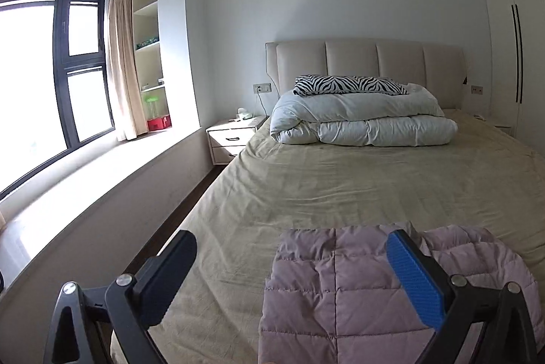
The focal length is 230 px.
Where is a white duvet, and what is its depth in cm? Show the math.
Pixel: (368, 118)
Endpoints: (363, 93), (364, 145)
Size in pixels = √((364 − 363)² + (145 − 93)²) = 52 px
Actual size ≈ 25.8 cm
Distance = focal length × actual size / size in pixels = 230 × 25.8 / 52 = 114.1 cm
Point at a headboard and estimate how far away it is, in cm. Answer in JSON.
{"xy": [437, 67], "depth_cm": 166.0}
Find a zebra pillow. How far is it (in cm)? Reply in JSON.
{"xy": [307, 84], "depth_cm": 113.0}
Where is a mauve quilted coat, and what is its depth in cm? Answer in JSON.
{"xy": [341, 325], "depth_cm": 25.5}
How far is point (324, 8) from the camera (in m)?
1.76
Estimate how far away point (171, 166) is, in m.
1.53
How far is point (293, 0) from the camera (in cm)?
176.9
